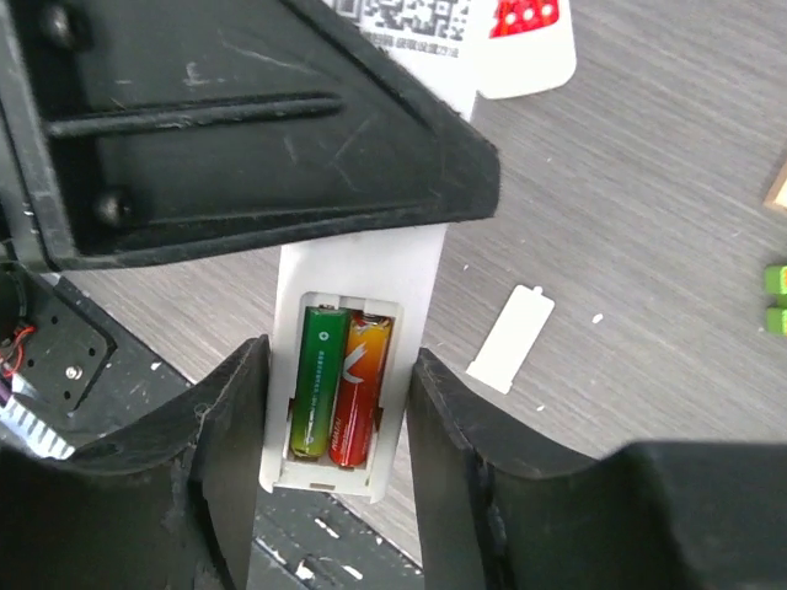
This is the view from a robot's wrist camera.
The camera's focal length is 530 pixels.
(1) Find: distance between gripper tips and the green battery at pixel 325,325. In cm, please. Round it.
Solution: About 3 centimetres.
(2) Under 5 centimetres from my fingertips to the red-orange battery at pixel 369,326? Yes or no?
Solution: yes
